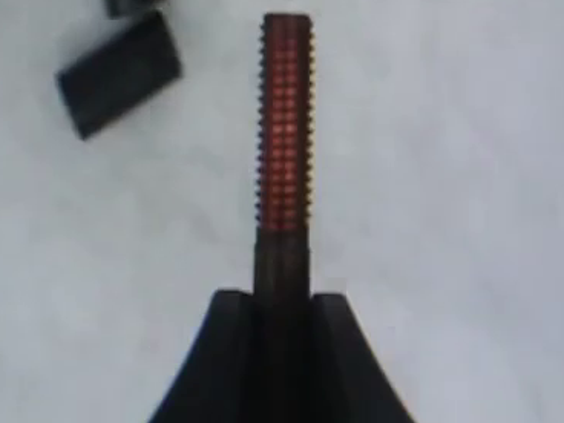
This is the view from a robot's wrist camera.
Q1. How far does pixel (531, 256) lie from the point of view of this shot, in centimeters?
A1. 27.4 cm

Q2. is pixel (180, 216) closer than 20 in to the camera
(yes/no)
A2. yes

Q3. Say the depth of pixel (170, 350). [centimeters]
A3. 23.9 cm

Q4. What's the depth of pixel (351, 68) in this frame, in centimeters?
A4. 23.6 cm

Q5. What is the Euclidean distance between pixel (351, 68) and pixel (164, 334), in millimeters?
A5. 101 mm

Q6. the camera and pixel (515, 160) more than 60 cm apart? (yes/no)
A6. no

